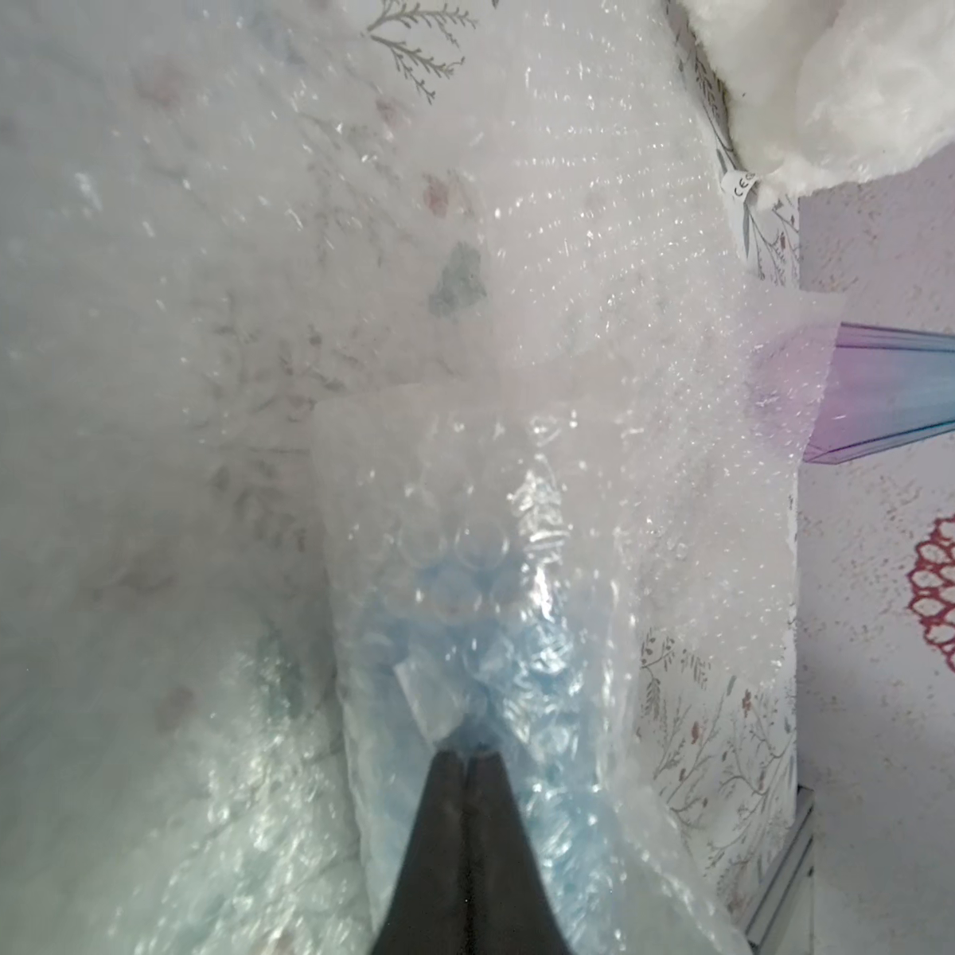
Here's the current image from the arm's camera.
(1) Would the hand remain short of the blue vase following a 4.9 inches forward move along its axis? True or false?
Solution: true
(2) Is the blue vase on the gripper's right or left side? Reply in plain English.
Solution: For the blue vase, it's right.
